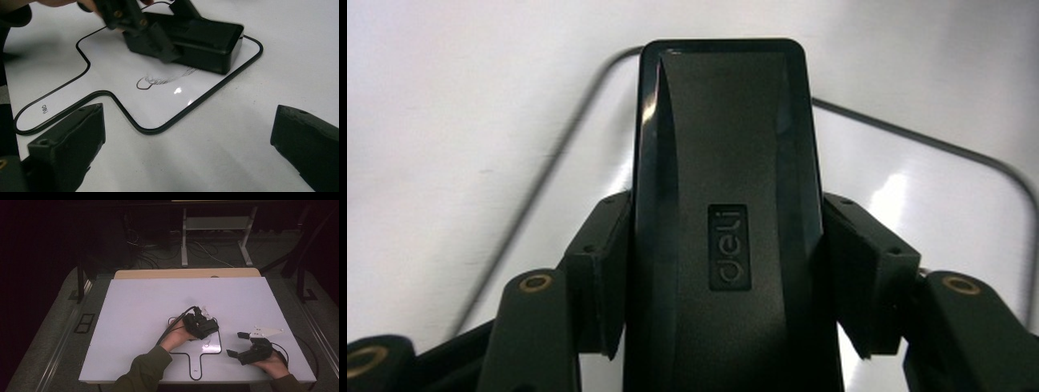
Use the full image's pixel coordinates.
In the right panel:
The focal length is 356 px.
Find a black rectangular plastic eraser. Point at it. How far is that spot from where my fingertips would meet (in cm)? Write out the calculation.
Where the fingertips would meet: pixel (723, 219), depth ≈ 11.4 cm
Black rectangular plastic eraser: pixel (726, 221), depth ≈ 8.1 cm
Forward = object depth - fingertip depth = 8.1 - 11.4 = -3.3 cm
Right of the fingertips ≈ -0.2 cm
Down from the fingertips ≈ -0.2 cm
Total distance = √(forward² + right² + down²) = √((-3.3)² + (-0.2)² + (-0.2)²) = 3.3 cm
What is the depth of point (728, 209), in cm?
8.2
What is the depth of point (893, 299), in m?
0.06
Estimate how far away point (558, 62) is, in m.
0.15
